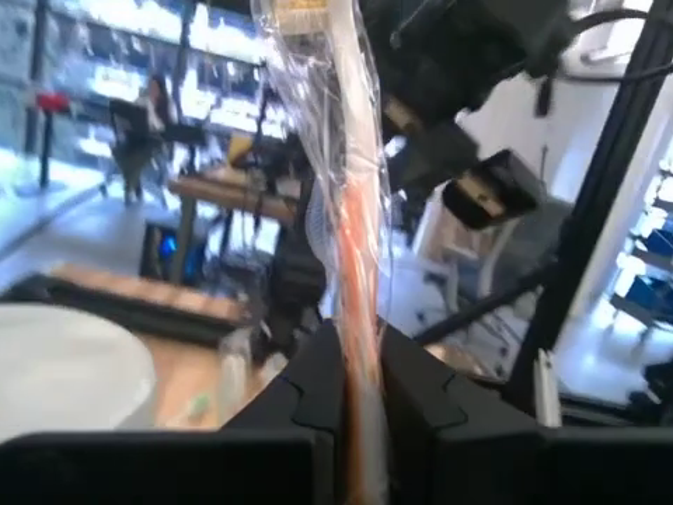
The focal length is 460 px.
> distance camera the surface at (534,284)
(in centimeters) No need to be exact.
62
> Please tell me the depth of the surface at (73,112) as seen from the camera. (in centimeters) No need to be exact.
383
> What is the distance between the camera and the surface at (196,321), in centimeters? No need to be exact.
66
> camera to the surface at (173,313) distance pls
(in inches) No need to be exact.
26
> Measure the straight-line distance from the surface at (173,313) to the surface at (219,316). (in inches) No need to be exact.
3
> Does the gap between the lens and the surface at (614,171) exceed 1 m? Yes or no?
No
